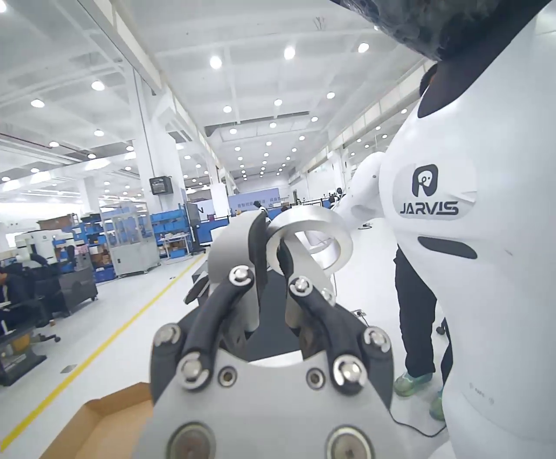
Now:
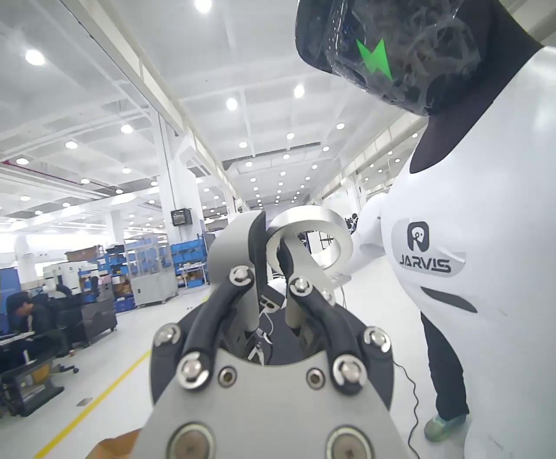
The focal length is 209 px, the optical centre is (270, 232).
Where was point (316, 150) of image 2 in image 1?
[304, 120]
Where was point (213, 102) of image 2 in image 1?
[195, 59]
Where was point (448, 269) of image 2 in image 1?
[455, 211]
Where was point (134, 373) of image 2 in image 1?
[117, 340]
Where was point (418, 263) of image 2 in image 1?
[421, 209]
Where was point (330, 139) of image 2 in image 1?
[319, 109]
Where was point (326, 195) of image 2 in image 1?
[312, 169]
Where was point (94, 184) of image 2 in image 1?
[64, 148]
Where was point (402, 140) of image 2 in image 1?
[391, 115]
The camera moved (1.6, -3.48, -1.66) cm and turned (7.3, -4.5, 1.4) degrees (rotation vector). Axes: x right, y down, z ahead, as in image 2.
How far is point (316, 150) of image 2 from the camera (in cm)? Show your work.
Match in image 1: (304, 120)
Lens distortion: small
With the camera's turn undone = (304, 120) rotated by (-7.3, 4.5, -1.4) degrees = (316, 150)
Parallax in x = 316 − 316 = 0 px, too small to triangulate
Depth by eye ≈ 803.1 cm
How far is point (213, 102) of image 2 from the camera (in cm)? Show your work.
Match in image 1: (195, 59)
Lens distortion: too large to triangulate
Depth by eye ≈ 540.2 cm
